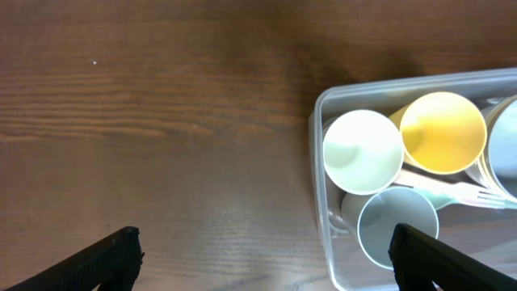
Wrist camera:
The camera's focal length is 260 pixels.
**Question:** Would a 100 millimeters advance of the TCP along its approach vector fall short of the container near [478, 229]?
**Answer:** Yes.

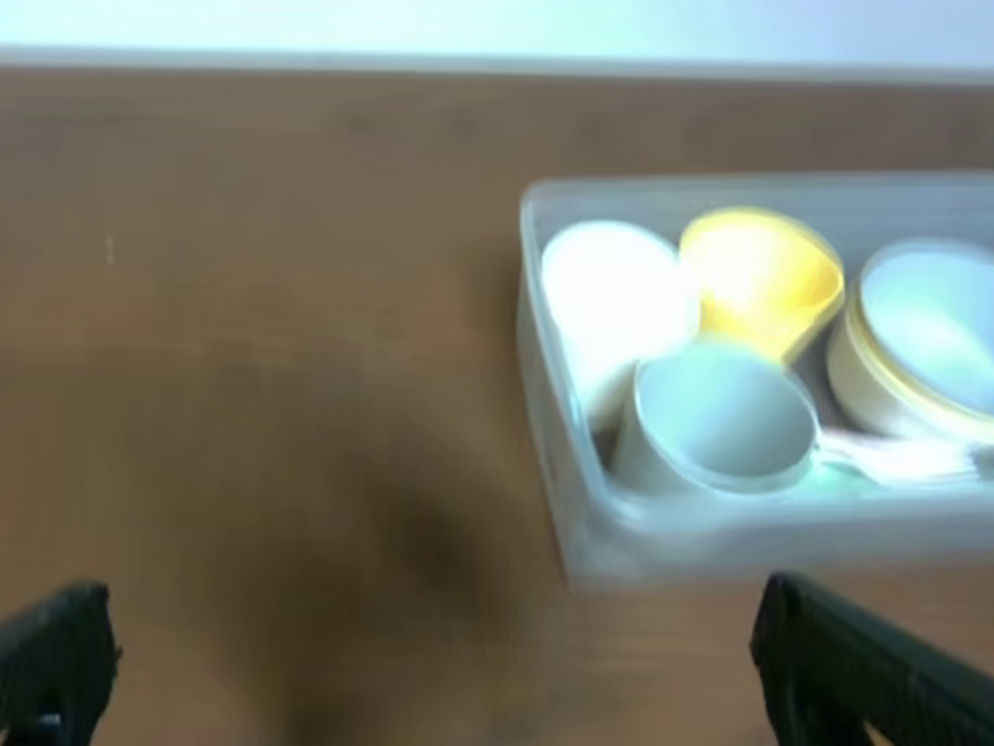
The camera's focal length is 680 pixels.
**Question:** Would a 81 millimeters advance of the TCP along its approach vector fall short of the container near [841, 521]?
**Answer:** Yes.

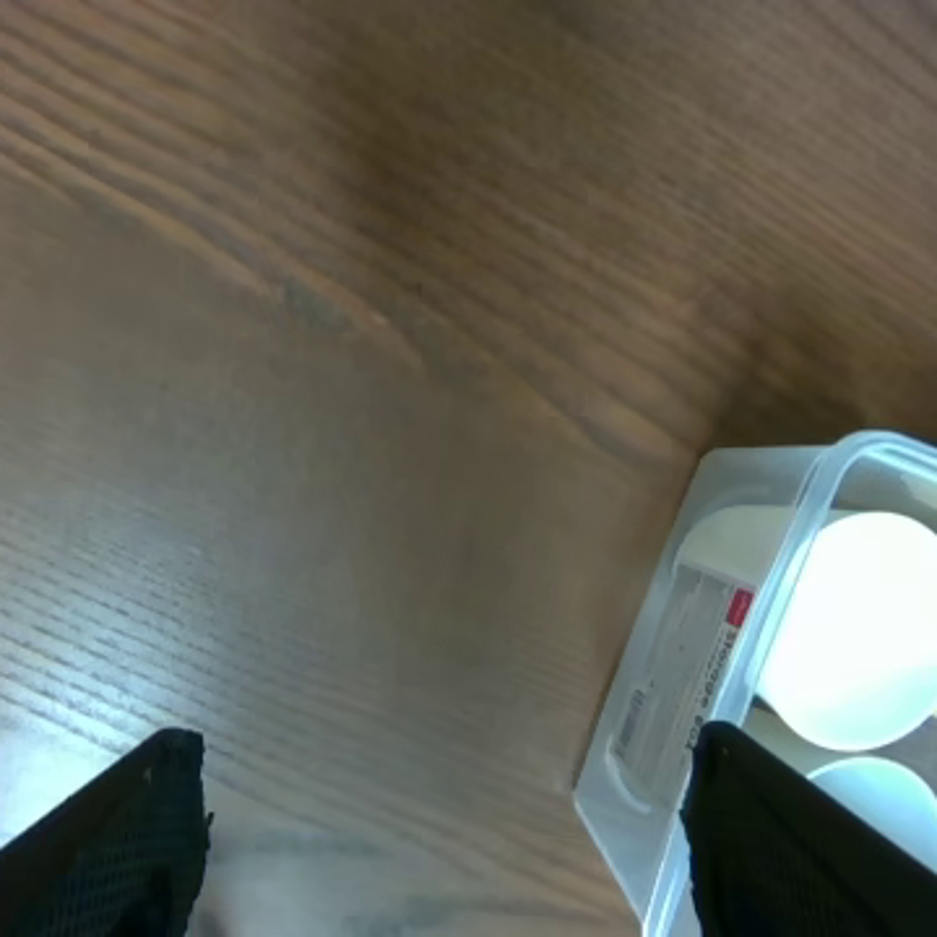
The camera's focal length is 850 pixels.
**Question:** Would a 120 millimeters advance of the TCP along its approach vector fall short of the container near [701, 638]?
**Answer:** Yes.

